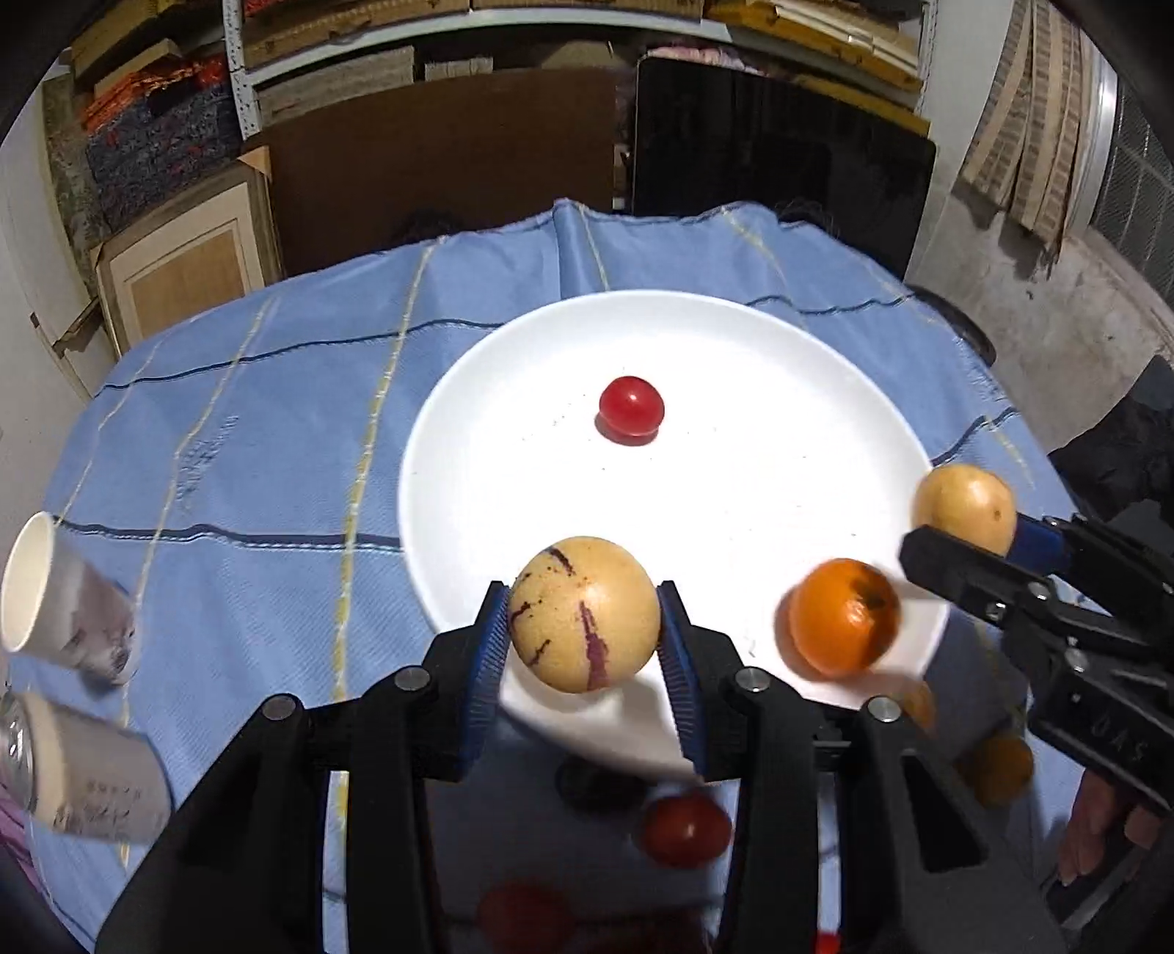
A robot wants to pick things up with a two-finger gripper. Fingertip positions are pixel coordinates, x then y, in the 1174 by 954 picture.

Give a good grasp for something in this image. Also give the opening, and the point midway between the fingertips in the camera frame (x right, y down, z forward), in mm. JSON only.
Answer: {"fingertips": [[577, 416], [682, 431]], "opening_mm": 53, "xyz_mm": [25, -30, 225]}

